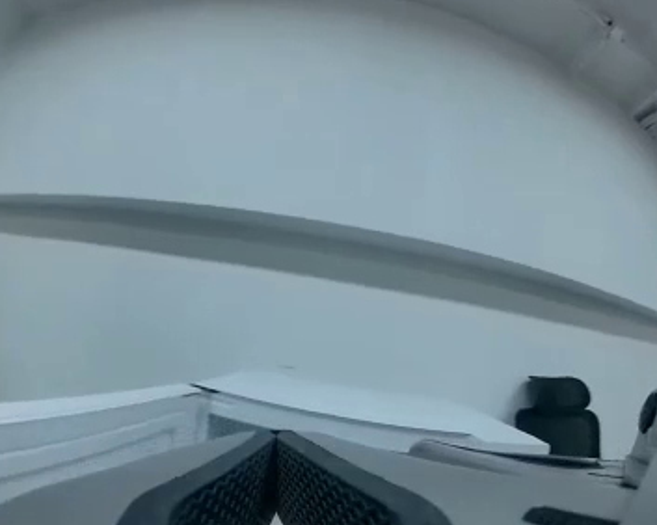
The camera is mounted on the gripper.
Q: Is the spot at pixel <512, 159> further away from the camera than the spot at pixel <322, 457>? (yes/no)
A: Yes
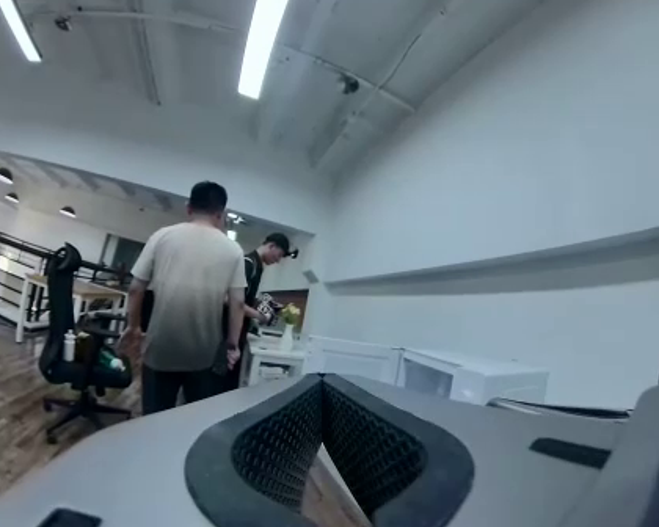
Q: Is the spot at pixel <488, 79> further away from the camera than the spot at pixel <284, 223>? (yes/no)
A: No
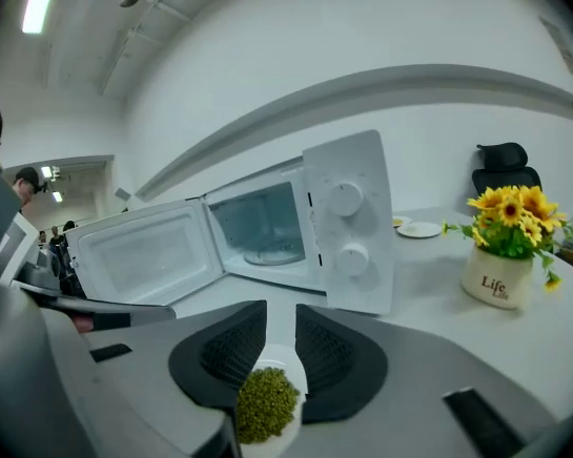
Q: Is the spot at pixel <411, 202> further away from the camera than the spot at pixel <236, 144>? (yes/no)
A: No
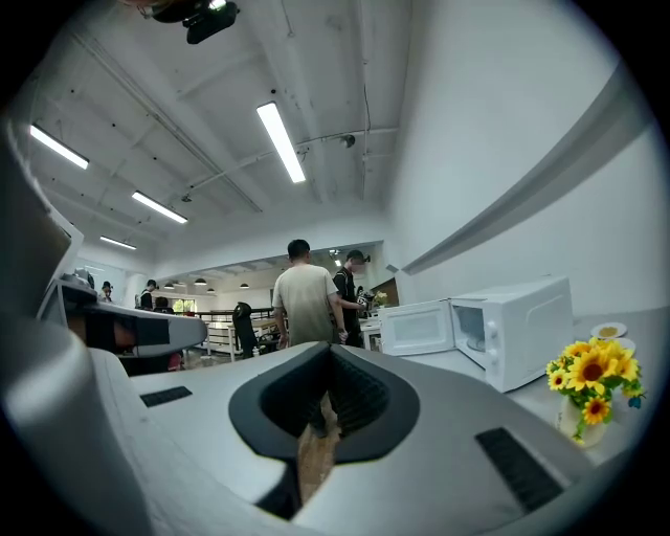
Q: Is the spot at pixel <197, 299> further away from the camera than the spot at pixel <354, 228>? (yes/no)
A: Yes
